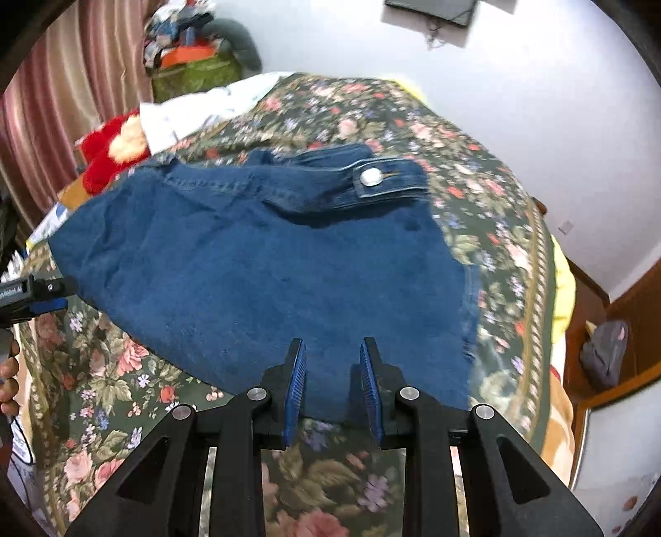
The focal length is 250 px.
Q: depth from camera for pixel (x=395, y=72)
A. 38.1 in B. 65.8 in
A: A
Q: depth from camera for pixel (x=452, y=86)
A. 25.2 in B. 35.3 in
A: B
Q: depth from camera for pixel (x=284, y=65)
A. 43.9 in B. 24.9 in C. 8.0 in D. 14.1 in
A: A
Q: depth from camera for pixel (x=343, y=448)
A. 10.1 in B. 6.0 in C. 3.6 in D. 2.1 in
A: B
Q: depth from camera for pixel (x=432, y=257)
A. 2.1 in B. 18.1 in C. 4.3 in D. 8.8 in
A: D
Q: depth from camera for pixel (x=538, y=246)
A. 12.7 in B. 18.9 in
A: A
